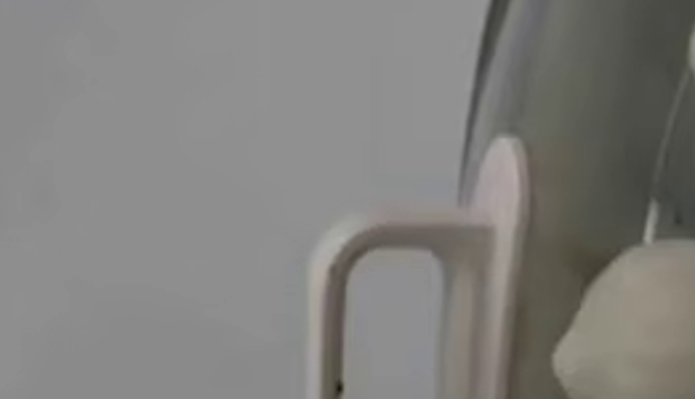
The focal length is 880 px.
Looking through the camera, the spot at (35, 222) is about 50.7 cm away.
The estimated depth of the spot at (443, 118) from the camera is 51.7 cm.
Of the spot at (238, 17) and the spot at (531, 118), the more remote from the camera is the spot at (238, 17).
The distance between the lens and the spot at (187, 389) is 52.4 cm.
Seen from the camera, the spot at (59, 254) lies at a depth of 51.1 cm.
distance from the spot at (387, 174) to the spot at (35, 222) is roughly 20.9 cm
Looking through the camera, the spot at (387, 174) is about 52.2 cm away.
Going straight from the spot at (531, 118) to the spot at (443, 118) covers 20.5 cm.
